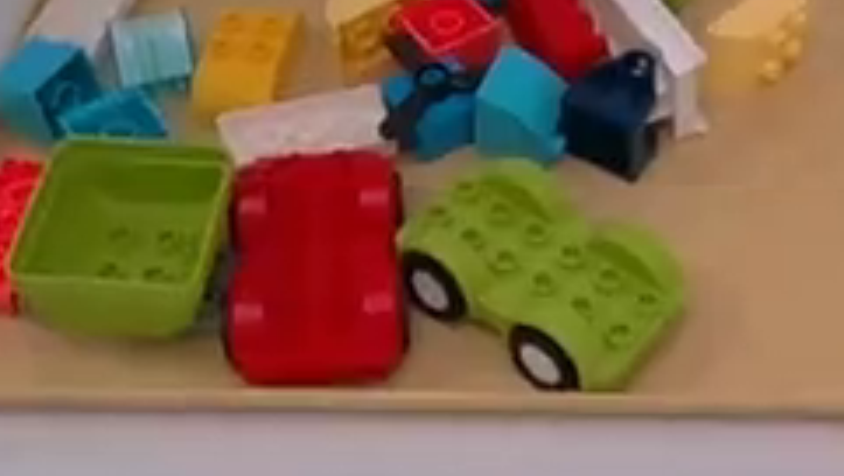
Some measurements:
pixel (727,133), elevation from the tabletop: 0.0 centimeters
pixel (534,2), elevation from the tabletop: 3.7 centimeters
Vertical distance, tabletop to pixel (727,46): 2.8 centimeters
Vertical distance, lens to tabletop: 39.2 centimeters
